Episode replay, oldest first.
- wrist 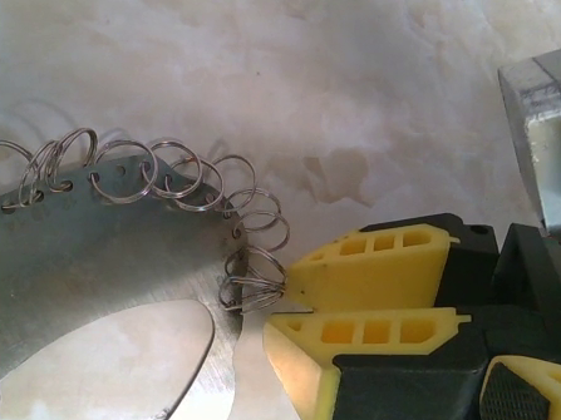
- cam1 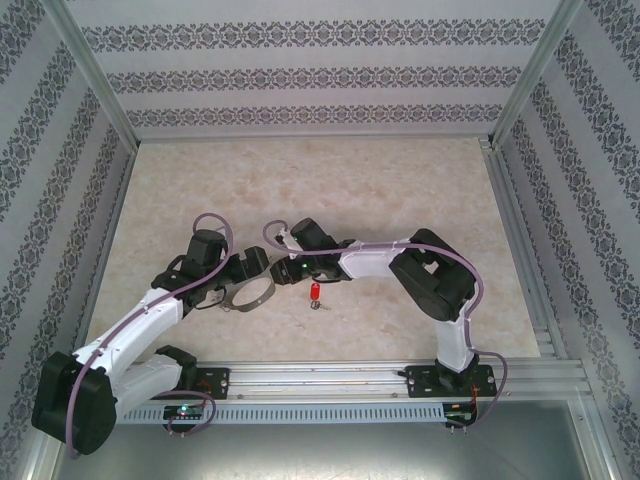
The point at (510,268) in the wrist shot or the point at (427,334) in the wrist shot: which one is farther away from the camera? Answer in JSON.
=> {"answer": "point at (510,268) in the wrist shot"}
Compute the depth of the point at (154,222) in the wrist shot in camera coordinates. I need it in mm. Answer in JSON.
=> {"answer_mm": 180}
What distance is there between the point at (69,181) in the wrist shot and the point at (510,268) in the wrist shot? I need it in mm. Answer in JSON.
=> {"answer_mm": 152}
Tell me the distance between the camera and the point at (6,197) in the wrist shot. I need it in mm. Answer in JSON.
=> {"answer_mm": 150}
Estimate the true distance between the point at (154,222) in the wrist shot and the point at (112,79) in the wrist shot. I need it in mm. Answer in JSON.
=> {"answer_mm": 54}
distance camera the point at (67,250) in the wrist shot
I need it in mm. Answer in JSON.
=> {"answer_mm": 161}
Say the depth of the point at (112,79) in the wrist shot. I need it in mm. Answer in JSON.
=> {"answer_mm": 173}
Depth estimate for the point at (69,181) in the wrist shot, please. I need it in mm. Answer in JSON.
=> {"answer_mm": 162}
